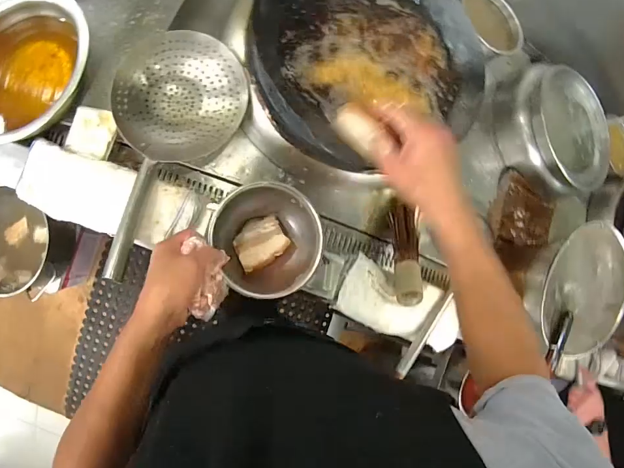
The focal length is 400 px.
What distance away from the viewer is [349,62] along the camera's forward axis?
2.117 feet

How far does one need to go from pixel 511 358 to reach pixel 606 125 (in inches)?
37.46

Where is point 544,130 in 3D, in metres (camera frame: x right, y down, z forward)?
(0.552, -0.248, 0.819)

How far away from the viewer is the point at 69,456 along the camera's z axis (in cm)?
33.5

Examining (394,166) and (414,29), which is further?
(414,29)

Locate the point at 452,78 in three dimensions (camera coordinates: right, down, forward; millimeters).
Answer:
(275, -303, 709)

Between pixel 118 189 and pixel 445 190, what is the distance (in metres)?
0.506

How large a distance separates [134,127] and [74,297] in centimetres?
99.1

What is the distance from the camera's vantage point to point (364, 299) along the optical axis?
2.452 feet

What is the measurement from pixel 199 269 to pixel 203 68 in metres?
0.415

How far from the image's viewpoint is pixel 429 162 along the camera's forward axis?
0.421m

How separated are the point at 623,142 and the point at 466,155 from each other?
61.2 cm

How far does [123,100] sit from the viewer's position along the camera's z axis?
624 millimetres

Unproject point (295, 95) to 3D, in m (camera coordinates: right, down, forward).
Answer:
(-0.026, -0.219, 0.608)

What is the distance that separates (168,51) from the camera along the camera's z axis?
2.135ft

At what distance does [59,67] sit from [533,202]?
1.193 metres

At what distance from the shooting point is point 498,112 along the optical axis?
0.959 m

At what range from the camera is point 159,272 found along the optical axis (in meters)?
0.442

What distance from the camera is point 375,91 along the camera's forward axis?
0.652 metres
